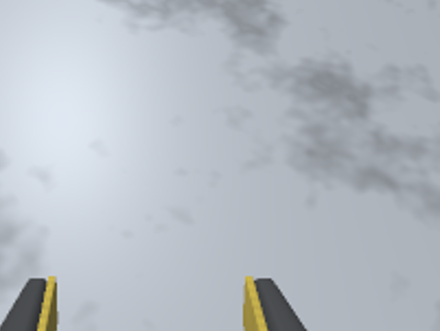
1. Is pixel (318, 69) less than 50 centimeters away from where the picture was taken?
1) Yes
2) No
1
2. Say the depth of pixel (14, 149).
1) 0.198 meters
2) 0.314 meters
1
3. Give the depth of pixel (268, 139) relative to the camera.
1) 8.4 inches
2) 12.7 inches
1
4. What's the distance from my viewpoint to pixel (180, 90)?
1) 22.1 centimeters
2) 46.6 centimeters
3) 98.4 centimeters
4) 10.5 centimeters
1
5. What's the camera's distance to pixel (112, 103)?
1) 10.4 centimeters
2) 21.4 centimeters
2
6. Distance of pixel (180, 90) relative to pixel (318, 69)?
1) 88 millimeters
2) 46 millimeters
2
